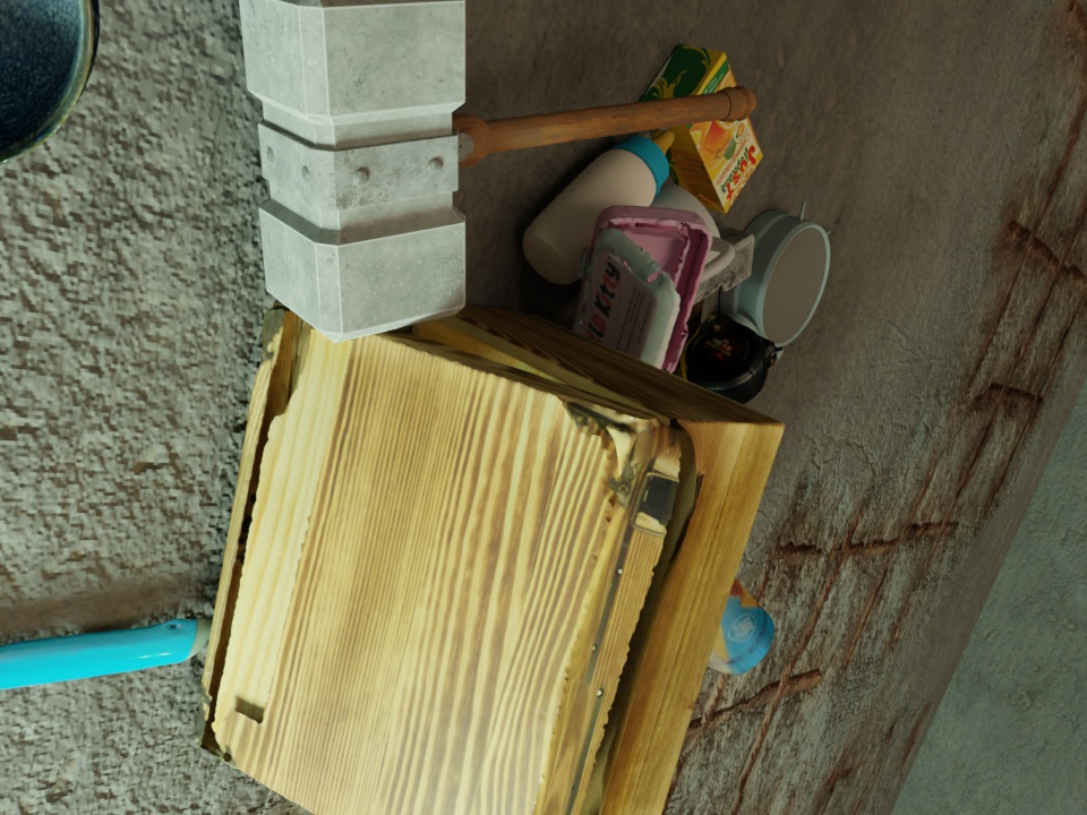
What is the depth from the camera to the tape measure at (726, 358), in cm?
83.4
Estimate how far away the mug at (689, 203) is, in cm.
74.4
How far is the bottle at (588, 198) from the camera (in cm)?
71.6
